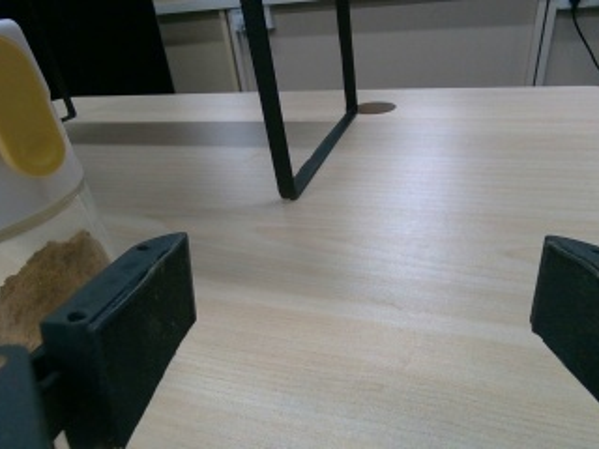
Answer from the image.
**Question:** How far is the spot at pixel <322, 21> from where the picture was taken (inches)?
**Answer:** 52.7

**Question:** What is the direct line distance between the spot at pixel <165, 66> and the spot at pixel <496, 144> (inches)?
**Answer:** 61.2

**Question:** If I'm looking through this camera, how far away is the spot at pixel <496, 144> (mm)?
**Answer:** 413

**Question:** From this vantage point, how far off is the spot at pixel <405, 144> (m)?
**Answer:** 0.440

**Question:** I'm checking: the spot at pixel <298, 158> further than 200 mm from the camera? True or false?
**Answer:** True

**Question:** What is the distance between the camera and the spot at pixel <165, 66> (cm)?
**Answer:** 166.2

